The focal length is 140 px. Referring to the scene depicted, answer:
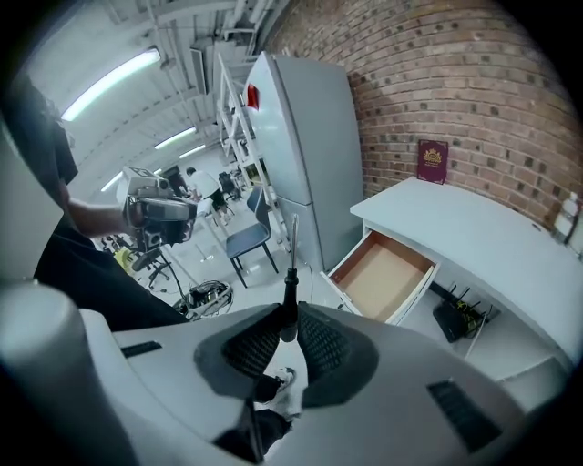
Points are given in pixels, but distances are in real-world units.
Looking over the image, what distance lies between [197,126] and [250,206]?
12.928ft

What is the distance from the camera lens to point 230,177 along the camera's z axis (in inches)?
169.68

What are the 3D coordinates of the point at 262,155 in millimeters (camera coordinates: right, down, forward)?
(-209, -616, 965)

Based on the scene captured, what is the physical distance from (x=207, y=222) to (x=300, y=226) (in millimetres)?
821

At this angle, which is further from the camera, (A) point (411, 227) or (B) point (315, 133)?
(B) point (315, 133)

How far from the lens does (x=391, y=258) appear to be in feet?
1.69

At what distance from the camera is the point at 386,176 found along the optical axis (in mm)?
790

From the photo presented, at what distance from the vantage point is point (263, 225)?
101.0 cm

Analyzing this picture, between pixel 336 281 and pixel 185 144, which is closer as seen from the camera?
pixel 336 281

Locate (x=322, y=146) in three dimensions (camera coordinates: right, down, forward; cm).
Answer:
(17.6, -48.7, 67.5)

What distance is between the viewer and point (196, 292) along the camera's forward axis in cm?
118.4

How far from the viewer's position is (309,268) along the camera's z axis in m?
1.27

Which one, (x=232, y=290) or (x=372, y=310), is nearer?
(x=372, y=310)

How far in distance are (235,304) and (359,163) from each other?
59.84 inches

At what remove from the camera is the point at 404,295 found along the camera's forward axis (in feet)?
1.31

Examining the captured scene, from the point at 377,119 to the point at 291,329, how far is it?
3.618ft

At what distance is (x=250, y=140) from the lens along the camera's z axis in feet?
3.05

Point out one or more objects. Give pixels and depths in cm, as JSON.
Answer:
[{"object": "screwdriver", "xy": [289, 296], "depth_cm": 10.5}, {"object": "open drawer", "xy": [382, 275], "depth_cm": 50.2}]
